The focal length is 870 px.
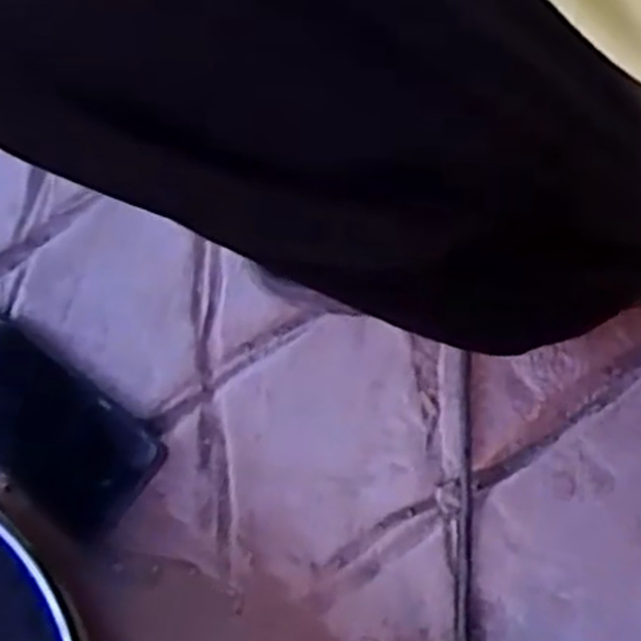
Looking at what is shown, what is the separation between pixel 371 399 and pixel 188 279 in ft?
0.504

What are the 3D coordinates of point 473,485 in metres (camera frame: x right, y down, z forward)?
(0.095, 0.102, 0.551)

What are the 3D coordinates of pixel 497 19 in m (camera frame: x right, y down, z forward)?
(0.080, -0.137, 0.389)

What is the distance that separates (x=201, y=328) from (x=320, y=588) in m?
0.186

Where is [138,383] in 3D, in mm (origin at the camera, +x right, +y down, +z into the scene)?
(-123, 42, 593)

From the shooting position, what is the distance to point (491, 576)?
21.28 inches

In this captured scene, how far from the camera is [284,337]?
1.943 ft

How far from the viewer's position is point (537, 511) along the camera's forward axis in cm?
54.7

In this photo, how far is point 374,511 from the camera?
1.840 feet

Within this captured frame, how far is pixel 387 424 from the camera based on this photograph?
0.574m

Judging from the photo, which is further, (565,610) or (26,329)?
(26,329)

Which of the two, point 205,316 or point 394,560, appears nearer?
point 394,560

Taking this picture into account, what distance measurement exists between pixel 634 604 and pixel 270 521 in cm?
22.4

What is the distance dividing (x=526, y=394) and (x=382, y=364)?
0.311ft

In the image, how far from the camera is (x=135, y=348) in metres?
0.604

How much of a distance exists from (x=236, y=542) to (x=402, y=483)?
0.363ft

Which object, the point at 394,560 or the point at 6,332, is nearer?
the point at 394,560

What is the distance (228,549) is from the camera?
0.558m

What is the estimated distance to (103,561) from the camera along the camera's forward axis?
21.94 inches

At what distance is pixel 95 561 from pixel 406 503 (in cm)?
19.7

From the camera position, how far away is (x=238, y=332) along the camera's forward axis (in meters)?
0.598
